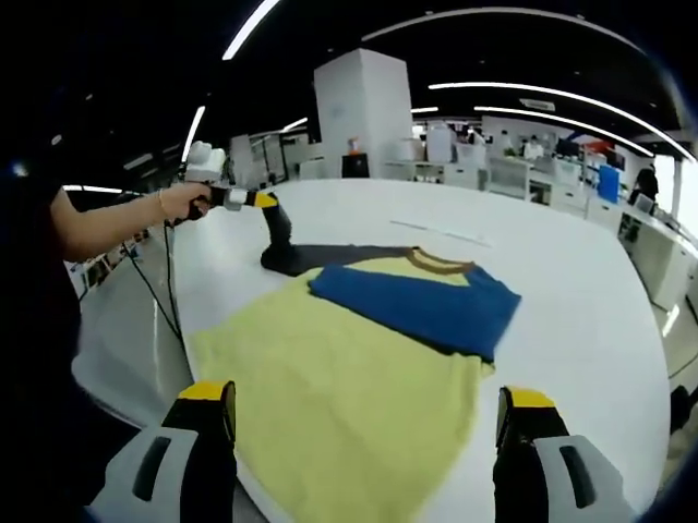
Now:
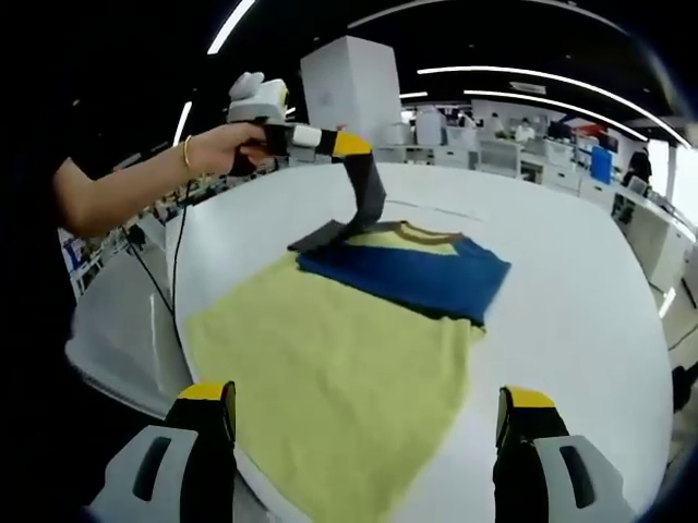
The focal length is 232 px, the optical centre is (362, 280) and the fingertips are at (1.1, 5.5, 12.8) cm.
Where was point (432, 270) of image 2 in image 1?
[444, 302]
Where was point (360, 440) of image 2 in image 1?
[367, 470]
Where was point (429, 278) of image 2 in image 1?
[441, 310]
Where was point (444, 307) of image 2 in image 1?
[455, 343]
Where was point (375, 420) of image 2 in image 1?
[384, 452]
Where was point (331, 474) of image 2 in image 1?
[338, 500]
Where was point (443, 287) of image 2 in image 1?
[454, 320]
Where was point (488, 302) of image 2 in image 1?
[498, 337]
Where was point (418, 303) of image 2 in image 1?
[429, 337]
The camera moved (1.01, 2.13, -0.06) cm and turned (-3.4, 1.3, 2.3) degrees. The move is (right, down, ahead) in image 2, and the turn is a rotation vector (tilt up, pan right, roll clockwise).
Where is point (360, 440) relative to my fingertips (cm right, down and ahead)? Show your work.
In image 1: (367, 470)
Lens distortion: too large to triangulate
Depth by eye ≈ 15.2 cm
Right of the camera ≈ -0.1 cm
Down from the camera ≈ 12.7 cm
From the fingertips = (right, down, depth) - fingertips = (-0.1, 12.7, 15.2) - (1.1, 5.5, 12.8) = (-1.2, 7.2, 2.4) cm
Would the fingertips close on that exact spot? no
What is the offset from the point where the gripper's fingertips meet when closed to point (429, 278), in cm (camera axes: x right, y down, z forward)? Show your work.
In image 1: (441, 310)
Lens distortion: too large to triangulate
Depth by eye ≈ 29.7 cm
Right of the camera ≈ 8.9 cm
Down from the camera ≈ -0.3 cm
From the fingertips = (right, down, depth) - fingertips = (8.9, -0.3, 29.7) - (1.1, 5.5, 12.8) = (7.8, -5.8, 16.9) cm
Would the fingertips close on that exact spot? no
